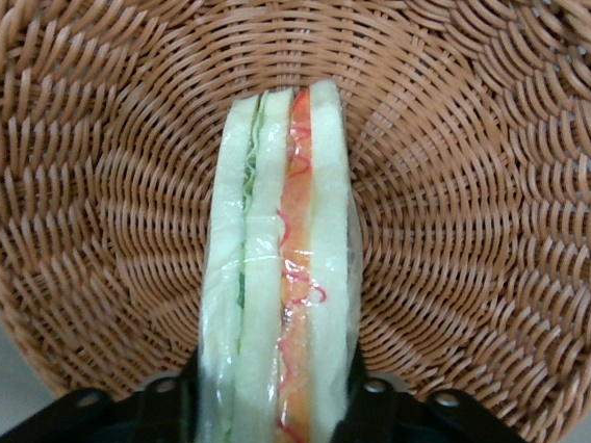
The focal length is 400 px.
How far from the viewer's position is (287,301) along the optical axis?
12.3 centimetres

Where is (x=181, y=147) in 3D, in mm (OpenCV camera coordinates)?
(-56, -37, 202)

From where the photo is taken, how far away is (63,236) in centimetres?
21.5

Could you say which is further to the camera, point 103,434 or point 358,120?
point 358,120

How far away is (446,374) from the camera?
0.699 ft

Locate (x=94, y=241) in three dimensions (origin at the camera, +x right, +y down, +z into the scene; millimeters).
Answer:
(-111, 11, 228)

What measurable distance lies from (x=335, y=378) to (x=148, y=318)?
15.9 cm

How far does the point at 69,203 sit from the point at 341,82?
0.497ft

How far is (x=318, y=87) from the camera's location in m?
0.160

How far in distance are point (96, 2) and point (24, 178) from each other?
0.087 m

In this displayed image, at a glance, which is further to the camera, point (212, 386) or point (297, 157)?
point (297, 157)

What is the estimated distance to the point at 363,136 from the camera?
0.189 metres

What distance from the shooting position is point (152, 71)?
0.196 m

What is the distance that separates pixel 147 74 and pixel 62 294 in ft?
0.402

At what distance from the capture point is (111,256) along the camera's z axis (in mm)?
233

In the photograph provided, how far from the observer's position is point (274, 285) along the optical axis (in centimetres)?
12.5

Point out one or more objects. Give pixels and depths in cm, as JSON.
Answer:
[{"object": "basket", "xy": [497, 228], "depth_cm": 19.1}, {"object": "sandwich", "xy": [280, 280], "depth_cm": 12.5}]

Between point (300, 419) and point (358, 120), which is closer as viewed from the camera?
point (300, 419)
